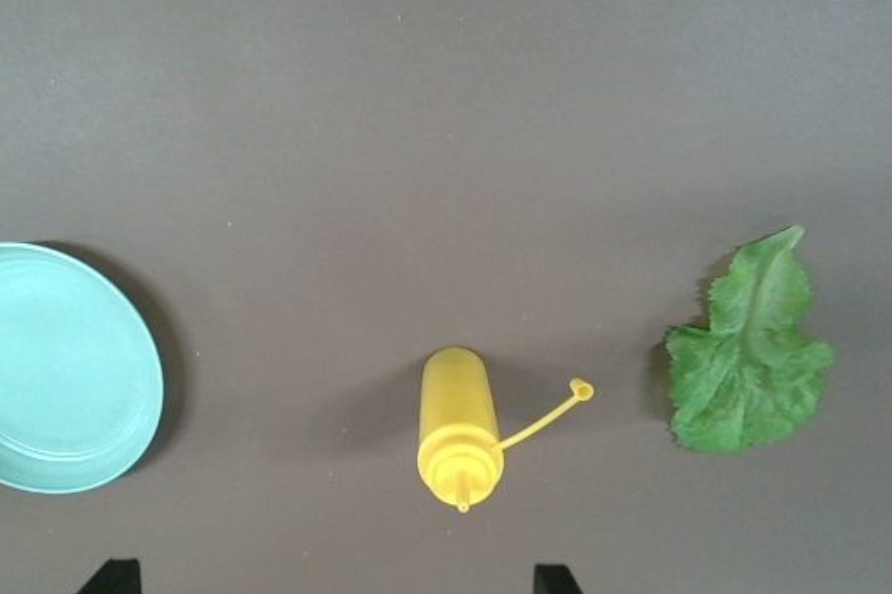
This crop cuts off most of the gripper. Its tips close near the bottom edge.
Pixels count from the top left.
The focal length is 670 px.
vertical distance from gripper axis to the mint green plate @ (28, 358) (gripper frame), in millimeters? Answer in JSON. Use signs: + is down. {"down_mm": -3}
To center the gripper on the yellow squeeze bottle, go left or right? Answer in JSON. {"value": "right"}
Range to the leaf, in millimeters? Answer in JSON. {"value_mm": 479}
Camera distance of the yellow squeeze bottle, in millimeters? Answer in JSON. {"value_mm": 354}
